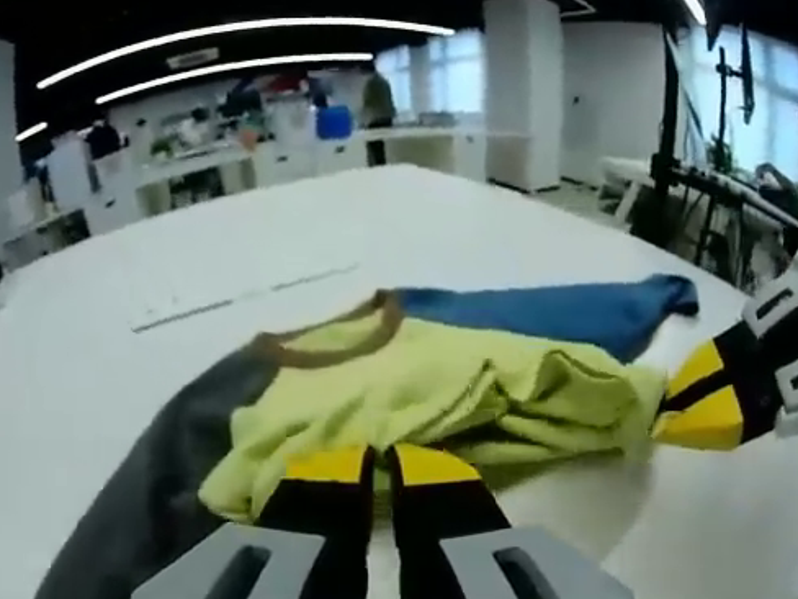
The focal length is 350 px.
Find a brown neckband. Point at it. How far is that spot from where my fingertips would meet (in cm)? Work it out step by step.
Where the fingertips would meet: pixel (371, 433), depth ≈ 12.4 cm
Brown neckband: pixel (385, 301), depth ≈ 33.6 cm
Forward = object depth - fingertip depth = 33.6 - 12.4 = 21.2 cm
Right of the fingertips ≈ 0.9 cm
Down from the fingertips ≈ -4.9 cm
Distance = sqrt(forward^2 + right^2 + down^2) = sqrt(21.2^2 + 0.9^2 + (-4.9)^2) = 21.8 cm
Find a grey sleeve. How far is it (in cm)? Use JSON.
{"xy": [147, 517], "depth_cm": 13.8}
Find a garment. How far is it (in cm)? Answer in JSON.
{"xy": [617, 318], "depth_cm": 28.2}
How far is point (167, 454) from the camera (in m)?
0.184
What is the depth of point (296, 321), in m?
0.327
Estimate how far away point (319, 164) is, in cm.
234.1
